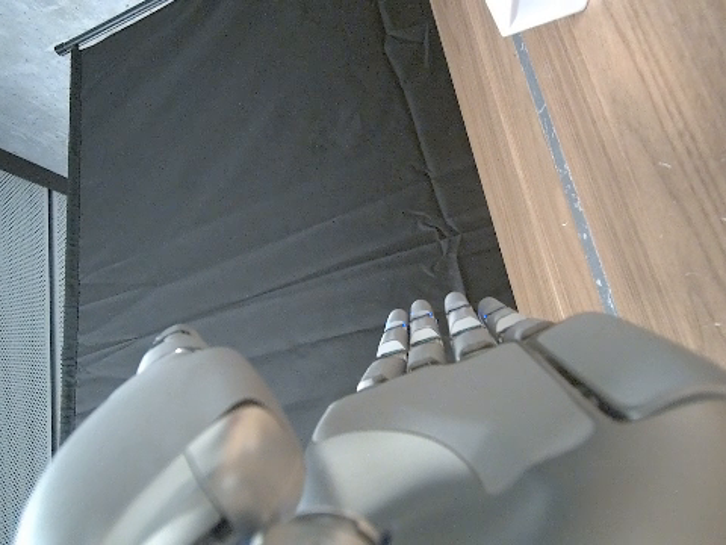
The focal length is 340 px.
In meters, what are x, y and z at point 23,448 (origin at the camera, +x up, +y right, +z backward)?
(-0.528, -1.102, -1.120)

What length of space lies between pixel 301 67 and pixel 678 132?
0.700m

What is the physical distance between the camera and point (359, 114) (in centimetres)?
66.1

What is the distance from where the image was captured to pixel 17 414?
1.135 meters

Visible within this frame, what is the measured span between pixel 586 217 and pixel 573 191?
0.025 m

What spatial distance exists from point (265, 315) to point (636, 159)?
552 mm

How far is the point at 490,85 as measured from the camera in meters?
0.429

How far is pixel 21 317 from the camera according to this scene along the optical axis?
4.015 feet

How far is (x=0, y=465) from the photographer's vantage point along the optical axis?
106.7 cm

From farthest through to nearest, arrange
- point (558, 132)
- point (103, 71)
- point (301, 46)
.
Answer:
point (103, 71) > point (301, 46) > point (558, 132)

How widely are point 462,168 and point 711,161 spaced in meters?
0.451

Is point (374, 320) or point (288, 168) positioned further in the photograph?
point (288, 168)

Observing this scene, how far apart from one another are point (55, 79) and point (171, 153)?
2.372 ft

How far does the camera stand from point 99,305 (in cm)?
70.1

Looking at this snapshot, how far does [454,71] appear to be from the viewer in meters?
0.588

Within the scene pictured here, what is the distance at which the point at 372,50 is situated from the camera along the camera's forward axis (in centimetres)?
68.6

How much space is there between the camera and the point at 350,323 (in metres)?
0.576

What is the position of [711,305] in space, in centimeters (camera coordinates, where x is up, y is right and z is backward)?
(-1.6, 18.4, -17.1)

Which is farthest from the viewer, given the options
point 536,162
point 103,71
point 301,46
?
point 103,71

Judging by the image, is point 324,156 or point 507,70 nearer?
point 507,70

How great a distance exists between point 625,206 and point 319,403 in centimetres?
48.1

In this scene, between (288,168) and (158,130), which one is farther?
(158,130)

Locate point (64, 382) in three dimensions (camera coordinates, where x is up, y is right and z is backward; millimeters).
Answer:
(-199, -585, -675)
